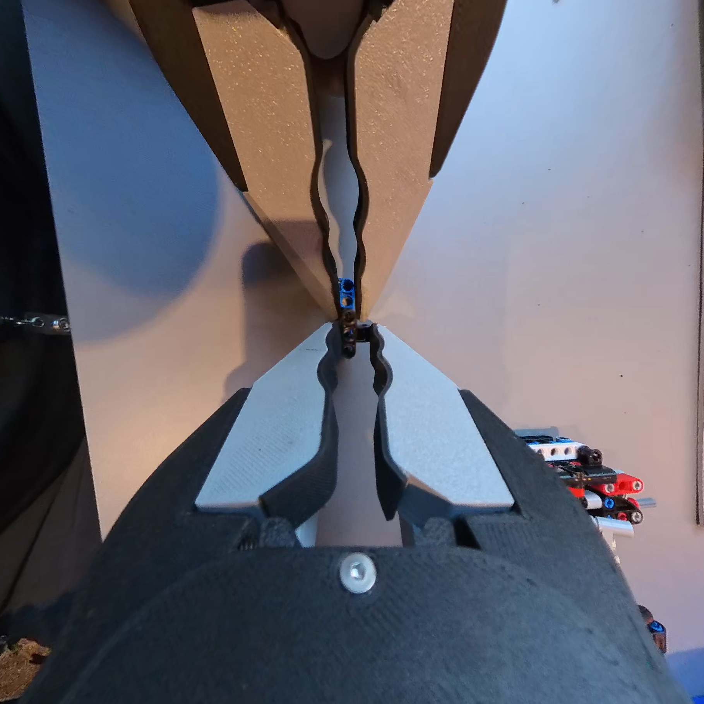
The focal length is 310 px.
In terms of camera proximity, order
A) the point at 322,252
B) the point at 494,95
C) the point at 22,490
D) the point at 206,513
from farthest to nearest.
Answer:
the point at 22,490
the point at 494,95
the point at 322,252
the point at 206,513

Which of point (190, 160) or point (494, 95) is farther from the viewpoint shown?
point (494, 95)

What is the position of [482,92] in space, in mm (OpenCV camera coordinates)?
(74, -147, 180)

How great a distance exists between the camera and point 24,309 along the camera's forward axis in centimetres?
19.3

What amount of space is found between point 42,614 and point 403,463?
1.083 ft

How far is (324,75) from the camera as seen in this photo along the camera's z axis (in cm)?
12.1

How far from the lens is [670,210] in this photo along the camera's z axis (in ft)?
0.637

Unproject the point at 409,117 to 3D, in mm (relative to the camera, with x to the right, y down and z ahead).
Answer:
(17, -69, 93)

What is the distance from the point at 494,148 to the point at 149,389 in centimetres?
22.8

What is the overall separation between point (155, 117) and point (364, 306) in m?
0.141

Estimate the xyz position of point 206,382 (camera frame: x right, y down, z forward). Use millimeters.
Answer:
(-73, 16, 158)

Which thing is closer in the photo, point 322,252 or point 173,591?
point 173,591

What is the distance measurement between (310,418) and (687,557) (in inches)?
10.67

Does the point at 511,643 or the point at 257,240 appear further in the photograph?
the point at 257,240

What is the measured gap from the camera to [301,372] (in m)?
0.102

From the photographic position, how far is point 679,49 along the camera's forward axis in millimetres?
197

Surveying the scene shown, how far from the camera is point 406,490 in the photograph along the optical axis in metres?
0.067

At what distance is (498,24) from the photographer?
0.269 feet

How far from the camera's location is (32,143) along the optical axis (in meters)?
0.246

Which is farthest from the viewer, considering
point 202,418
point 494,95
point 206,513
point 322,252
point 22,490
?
point 22,490

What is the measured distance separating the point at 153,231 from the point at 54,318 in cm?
11.4

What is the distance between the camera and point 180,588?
4.7cm

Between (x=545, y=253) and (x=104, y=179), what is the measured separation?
23.6 centimetres
